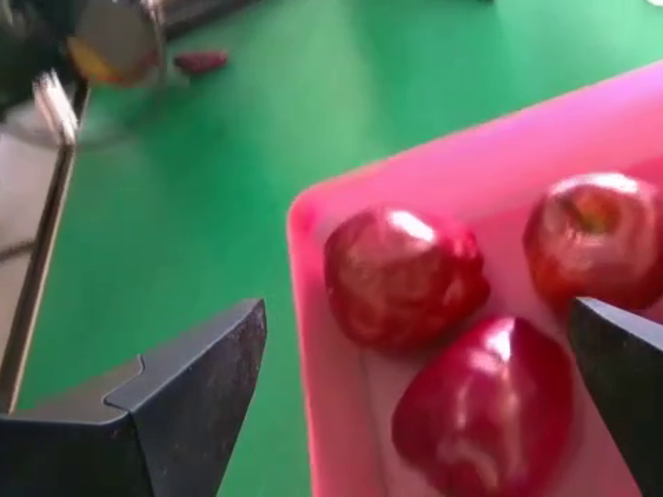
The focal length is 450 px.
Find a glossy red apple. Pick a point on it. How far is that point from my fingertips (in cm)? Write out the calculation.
Where the fingertips would meet: at (431, 325), depth ≈ 10.9 cm
Glossy red apple: at (481, 421), depth ≈ 18.0 cm
Forward = object depth - fingertip depth = 18.0 - 10.9 = 7.1 cm
Right of the fingertips ≈ 2.7 cm
Down from the fingertips ≈ 5.1 cm
Total distance = √(forward² + right² + down²) = √(7.1² + 2.7² + 5.1²) = 9.1 cm
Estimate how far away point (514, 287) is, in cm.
26.4
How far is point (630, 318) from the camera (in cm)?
9.2
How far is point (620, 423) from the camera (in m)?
0.089
